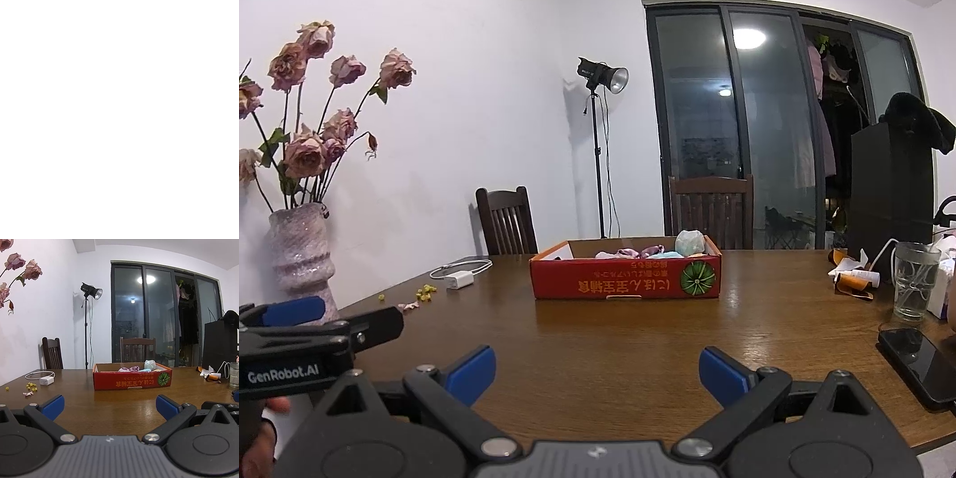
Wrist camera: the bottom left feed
(1) closer one? the shallow red cardboard box at x=132, y=380 / the spot at pixel x=146, y=252
Answer in a sentence.
Solution: The shallow red cardboard box at x=132, y=380 is closer.
(2) closer one? the spot at pixel x=141, y=372 / the brown wooden table at x=121, y=405
Answer in a sentence.
Solution: The brown wooden table at x=121, y=405 is closer.
(3) closer one? the spot at pixel x=128, y=301 / the spot at pixel x=70, y=318
Answer in a sentence.
Solution: The spot at pixel x=70, y=318 is closer.
(4) closer one? the spot at pixel x=76, y=348 / the spot at pixel x=140, y=381
Answer in a sentence.
Solution: The spot at pixel x=140, y=381 is closer.
(5) Find the depth of the spot at pixel x=194, y=404. (Unit: centimeters) Tell me briefly.
Solution: Somewhere near 39.2 cm.
(6) Tell me how far it is between the shallow red cardboard box at x=132, y=380 and the brown wooden table at x=121, y=405. (Unit: centimeters) Tell me briefly.
Solution: About 15.5 cm.
(7) Taking depth into account, what's the distance between the spot at pixel x=140, y=381 and the spot at pixel x=141, y=372 (centimeters)? Tell me briefly.
Solution: About 3.5 cm, straight-line.
